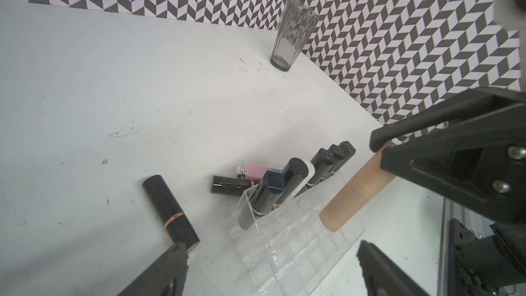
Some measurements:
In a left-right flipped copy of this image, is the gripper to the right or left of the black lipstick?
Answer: left
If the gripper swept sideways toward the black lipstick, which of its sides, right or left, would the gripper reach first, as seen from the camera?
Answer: right
